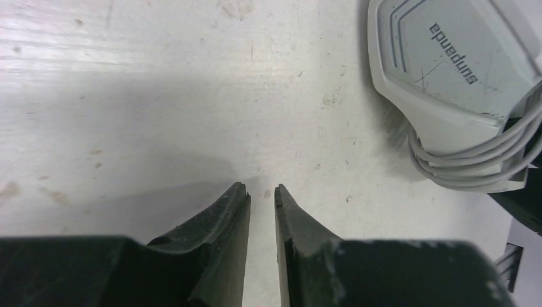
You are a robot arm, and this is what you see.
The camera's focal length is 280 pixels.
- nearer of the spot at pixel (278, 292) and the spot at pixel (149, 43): the spot at pixel (149, 43)
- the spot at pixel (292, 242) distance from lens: 7.1cm
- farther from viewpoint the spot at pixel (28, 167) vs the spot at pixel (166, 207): the spot at pixel (166, 207)
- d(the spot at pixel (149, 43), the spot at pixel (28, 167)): 7.2cm
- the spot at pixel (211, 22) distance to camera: 13.7cm
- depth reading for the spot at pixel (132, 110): 12.6cm
